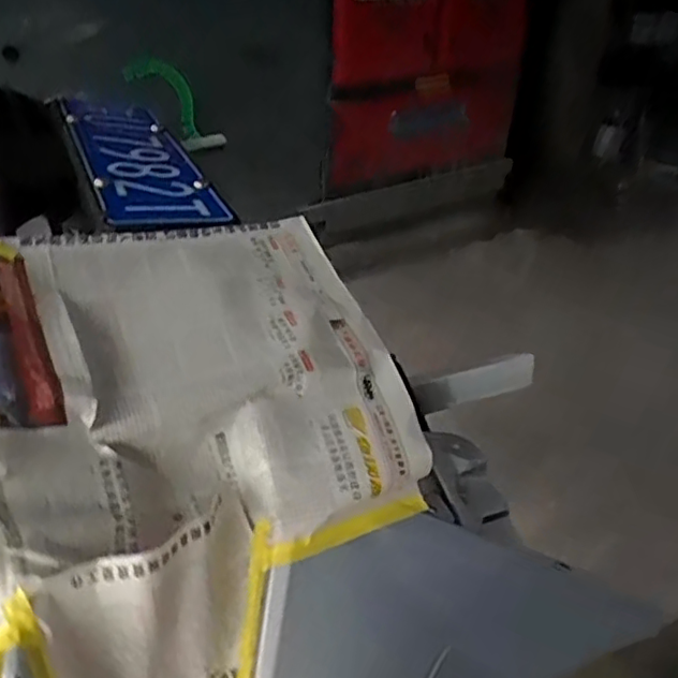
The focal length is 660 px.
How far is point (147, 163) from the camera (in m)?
0.831
